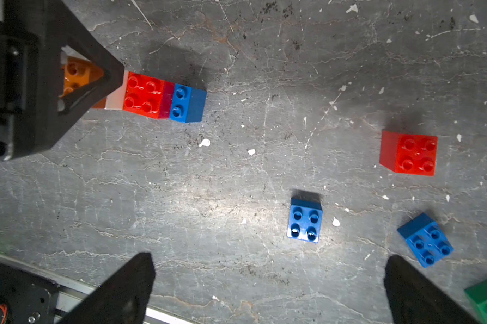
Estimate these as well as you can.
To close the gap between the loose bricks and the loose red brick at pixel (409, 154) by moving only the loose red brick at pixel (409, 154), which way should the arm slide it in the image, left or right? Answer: left
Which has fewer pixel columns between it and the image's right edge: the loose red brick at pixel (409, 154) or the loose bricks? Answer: the loose red brick
